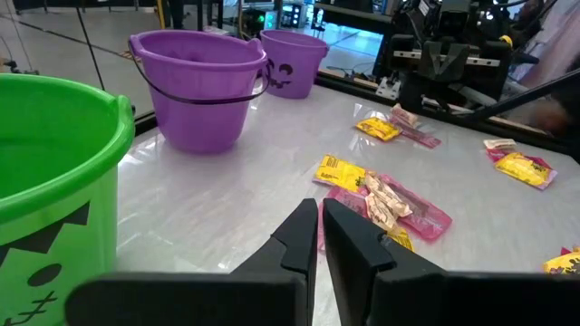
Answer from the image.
1. the depth at the point at [82, 89]? Report lengths in cm. Just the number.
21.6
2. distance from camera to the point at [112, 164]? Report lengths in cm. Just the number.
16.0
3. In this picture, how far from the camera is the point at [55, 119]? Report lengths in cm. Just the number.
22.7
4. How far back from the lens is the point at [395, 155]? Report lengths in cm. Just the number.
50.0
5. For this image, is the point at [474, 176] less than 90 cm away from the camera? Return a boolean.
True
6. How far is the point at [374, 85] from where the picture was taken? Report lengths in cm. Just the number.
79.4
